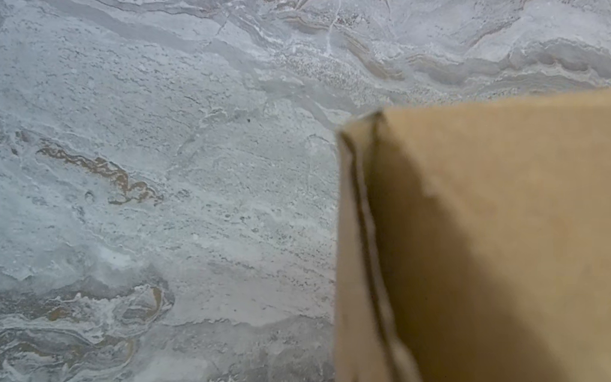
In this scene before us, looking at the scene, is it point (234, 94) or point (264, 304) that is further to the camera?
point (234, 94)

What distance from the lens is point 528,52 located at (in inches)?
13.57

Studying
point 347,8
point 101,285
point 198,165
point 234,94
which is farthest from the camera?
point 347,8

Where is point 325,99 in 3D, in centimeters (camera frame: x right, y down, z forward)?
(1.6, -5.7, 29.2)

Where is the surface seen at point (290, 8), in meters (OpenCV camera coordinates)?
(-0.009, -0.124, 0.330)

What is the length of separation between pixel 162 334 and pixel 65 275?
0.057 metres

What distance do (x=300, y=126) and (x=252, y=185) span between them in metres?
0.053

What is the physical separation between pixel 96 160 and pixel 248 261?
0.102 meters

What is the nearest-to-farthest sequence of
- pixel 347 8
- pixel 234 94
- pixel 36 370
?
1. pixel 36 370
2. pixel 234 94
3. pixel 347 8

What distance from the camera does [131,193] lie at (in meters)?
0.241

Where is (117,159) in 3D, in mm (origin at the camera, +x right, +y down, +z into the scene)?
(-106, -14, 251)

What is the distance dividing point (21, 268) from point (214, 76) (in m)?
0.153

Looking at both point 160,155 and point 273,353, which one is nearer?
point 273,353

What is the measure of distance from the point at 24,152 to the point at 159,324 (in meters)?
0.120

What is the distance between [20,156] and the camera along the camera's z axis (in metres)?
0.246

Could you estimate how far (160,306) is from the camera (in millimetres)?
212

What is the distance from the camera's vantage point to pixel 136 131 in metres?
0.262

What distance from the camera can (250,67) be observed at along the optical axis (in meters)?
0.297

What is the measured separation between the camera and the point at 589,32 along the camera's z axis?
36.9 cm

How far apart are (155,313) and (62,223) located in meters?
0.068

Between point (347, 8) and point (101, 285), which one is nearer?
point (101, 285)

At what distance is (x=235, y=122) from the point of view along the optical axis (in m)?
0.273

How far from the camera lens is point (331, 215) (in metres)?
0.248
